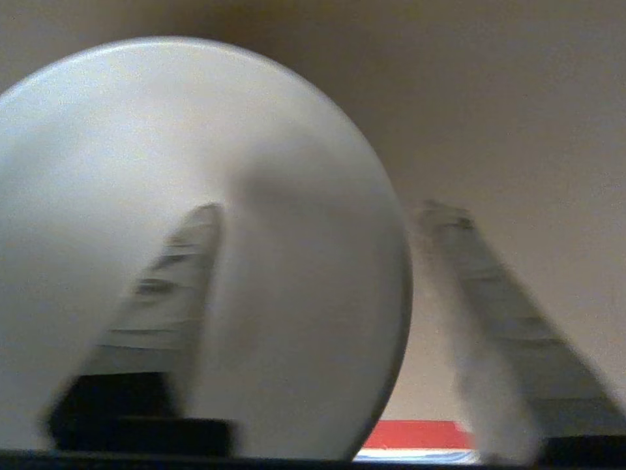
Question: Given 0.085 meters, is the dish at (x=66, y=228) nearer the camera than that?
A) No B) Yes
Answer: A

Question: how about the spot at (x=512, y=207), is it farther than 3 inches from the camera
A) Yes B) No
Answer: A

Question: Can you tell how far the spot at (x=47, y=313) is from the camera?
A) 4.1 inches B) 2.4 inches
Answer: A

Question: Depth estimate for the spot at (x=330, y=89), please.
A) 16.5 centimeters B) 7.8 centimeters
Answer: A

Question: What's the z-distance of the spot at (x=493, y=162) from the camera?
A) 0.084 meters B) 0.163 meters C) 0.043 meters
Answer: B

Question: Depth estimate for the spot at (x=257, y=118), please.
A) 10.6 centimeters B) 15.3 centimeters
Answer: A

